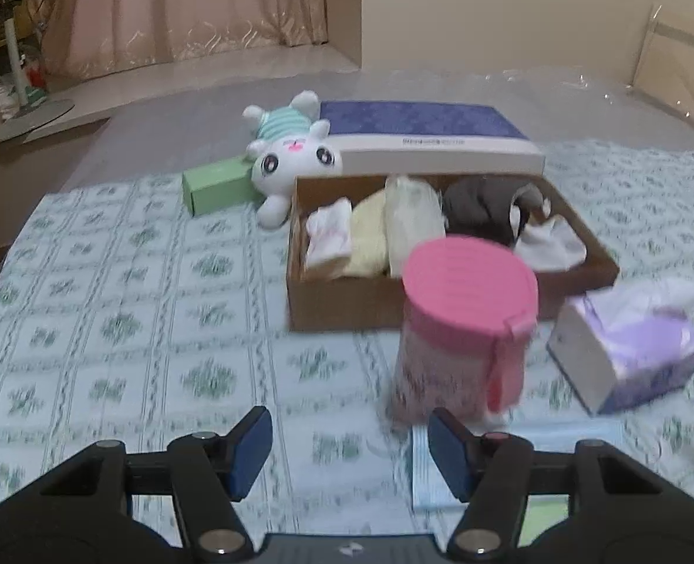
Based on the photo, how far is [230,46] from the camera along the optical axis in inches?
71.67

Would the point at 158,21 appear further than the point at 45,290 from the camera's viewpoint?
Yes

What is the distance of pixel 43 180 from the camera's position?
48.90 inches

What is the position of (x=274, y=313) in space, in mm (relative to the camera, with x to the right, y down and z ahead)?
(-73, 31, 440)

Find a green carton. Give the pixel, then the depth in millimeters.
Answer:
[215,184], 586 millimeters

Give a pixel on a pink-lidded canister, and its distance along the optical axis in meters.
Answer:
[465,337], 0.253 meters

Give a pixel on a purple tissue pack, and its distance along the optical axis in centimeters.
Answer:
[626,349], 30.7 centimeters

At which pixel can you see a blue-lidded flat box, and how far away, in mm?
(421, 131), 681 mm

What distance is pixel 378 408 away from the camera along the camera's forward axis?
352mm

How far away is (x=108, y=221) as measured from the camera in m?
0.59

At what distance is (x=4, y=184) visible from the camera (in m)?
1.20

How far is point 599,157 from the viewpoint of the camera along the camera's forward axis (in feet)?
2.52

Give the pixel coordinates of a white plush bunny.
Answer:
(292, 158)

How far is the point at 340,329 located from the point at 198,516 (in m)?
0.35

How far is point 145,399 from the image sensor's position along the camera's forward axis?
0.35m

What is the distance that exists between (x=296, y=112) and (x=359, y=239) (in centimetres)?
24.3

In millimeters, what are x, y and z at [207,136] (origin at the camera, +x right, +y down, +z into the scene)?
(-285, -301, 837)

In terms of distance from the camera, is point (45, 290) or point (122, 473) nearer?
point (122, 473)

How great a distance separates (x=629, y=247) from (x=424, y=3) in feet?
3.66

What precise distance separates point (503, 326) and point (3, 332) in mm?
527

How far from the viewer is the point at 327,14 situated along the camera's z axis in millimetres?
1747

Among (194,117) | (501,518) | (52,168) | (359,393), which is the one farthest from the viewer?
(52,168)
